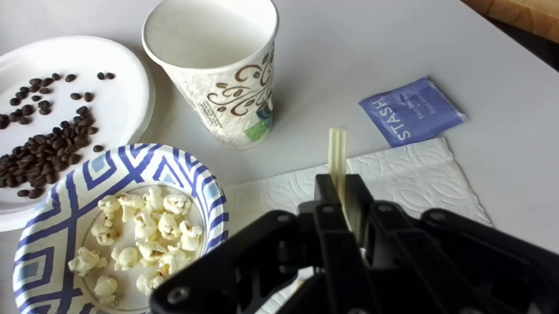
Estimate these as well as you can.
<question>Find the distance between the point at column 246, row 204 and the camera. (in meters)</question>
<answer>0.270</answer>
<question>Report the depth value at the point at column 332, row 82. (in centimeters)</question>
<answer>32.5</answer>
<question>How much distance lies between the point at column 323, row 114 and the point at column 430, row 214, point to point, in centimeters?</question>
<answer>19.7</answer>
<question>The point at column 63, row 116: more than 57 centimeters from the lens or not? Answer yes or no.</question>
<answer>No</answer>
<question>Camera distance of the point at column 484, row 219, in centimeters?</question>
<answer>24.9</answer>
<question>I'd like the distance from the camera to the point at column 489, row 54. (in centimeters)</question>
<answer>32.6</answer>
